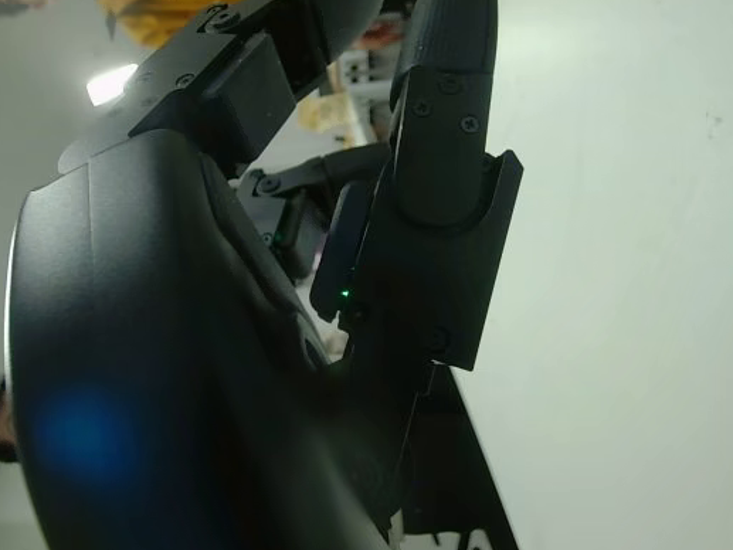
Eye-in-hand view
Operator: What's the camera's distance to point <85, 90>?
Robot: 2.10 m
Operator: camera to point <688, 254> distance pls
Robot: 0.22 m
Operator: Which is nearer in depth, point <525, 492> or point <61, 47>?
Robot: Point <525, 492>
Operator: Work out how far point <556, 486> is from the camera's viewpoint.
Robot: 0.41 m
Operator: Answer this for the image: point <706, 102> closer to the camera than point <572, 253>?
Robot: Yes
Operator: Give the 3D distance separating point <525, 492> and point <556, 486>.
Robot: 0.09 m
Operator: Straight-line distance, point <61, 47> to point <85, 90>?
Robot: 0.23 m
